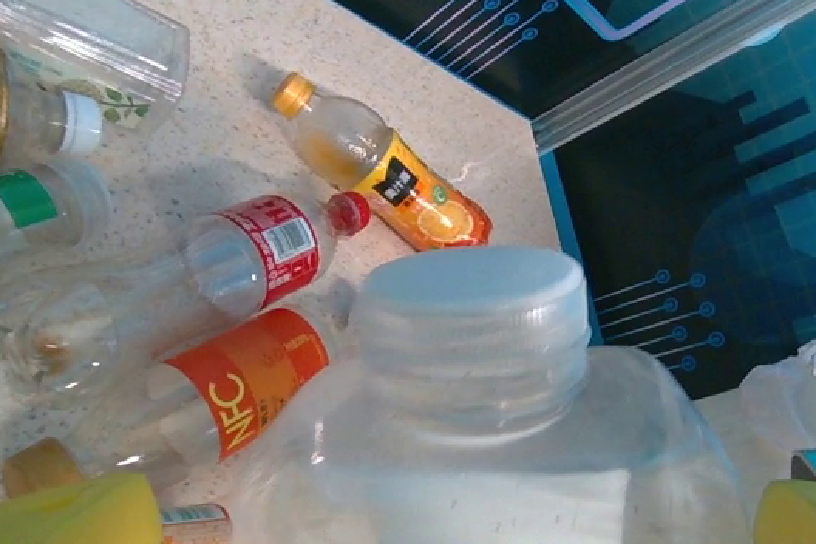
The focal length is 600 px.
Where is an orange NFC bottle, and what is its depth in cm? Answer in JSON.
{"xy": [238, 380], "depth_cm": 29.3}
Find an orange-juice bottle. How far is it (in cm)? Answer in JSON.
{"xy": [393, 181], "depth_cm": 45.6}
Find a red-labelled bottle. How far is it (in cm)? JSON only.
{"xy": [269, 246], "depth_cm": 33.0}
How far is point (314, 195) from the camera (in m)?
0.461
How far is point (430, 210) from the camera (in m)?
0.478
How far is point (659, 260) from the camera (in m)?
0.751
